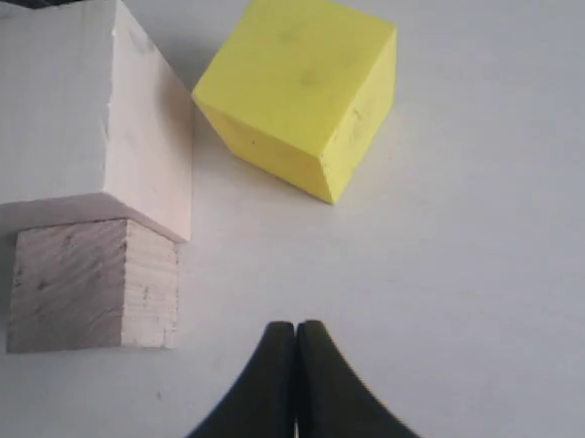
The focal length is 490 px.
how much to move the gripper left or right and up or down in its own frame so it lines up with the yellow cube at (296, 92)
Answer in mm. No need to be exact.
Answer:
2 right and 53 up
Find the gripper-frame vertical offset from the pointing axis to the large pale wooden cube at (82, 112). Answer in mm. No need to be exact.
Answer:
47 up
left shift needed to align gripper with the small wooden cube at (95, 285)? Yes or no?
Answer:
yes
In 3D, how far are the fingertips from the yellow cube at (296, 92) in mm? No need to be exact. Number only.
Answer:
109
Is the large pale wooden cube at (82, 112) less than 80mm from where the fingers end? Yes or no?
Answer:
no
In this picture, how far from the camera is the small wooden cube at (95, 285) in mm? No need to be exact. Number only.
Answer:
191
